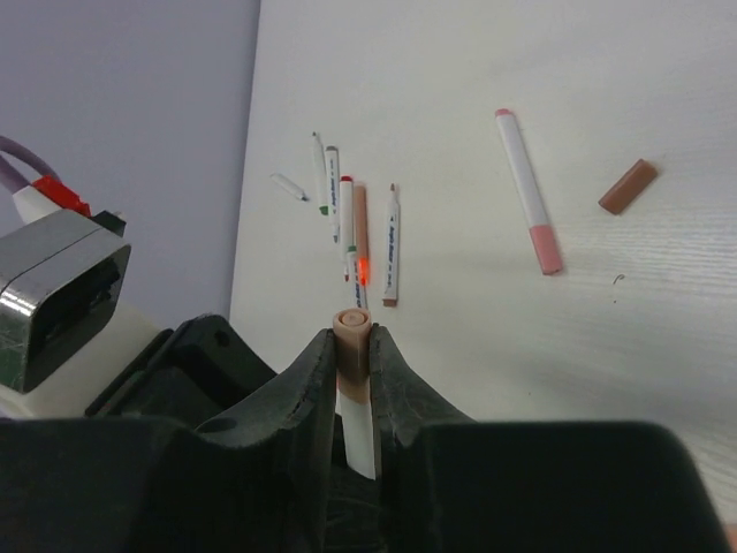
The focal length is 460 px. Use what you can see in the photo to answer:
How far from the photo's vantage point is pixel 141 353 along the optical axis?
7.02 inches

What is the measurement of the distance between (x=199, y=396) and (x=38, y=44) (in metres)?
0.676

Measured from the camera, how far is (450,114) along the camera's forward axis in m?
0.362

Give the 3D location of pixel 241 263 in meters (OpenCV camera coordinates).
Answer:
(-0.211, -0.027, 0.742)

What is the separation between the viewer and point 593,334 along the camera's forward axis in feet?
0.838

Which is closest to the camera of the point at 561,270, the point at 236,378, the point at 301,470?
the point at 301,470

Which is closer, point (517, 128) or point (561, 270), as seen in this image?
point (561, 270)

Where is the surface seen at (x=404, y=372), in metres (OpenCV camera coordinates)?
(0.008, 0.021, 0.102)

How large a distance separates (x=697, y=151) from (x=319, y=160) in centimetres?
38.8

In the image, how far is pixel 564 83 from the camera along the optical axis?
0.281 meters

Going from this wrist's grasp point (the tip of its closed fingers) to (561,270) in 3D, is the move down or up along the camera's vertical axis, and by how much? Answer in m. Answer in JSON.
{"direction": "up", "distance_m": 0.025}

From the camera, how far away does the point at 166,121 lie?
2.313ft

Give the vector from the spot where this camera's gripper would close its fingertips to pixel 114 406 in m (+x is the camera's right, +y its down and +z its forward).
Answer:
(-0.084, 0.025, 0.009)

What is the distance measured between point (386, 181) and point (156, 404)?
1.028 ft

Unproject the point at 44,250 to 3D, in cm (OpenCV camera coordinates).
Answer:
(-9.3, -0.8, 12.9)

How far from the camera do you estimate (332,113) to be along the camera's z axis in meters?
0.524

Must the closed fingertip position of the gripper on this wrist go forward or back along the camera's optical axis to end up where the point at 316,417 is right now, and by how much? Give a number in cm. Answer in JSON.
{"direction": "back", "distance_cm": 6.3}

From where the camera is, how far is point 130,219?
0.689 metres

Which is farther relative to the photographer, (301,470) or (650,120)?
(650,120)

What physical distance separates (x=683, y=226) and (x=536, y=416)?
13.7cm

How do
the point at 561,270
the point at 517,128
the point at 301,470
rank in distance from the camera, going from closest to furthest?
the point at 301,470, the point at 561,270, the point at 517,128

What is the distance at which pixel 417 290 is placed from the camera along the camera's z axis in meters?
0.381

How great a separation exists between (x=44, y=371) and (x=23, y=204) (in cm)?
5.4

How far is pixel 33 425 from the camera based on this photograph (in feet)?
0.115

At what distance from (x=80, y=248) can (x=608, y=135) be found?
0.263 meters

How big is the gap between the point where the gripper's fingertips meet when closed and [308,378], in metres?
0.051

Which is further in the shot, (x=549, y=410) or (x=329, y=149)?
(x=329, y=149)
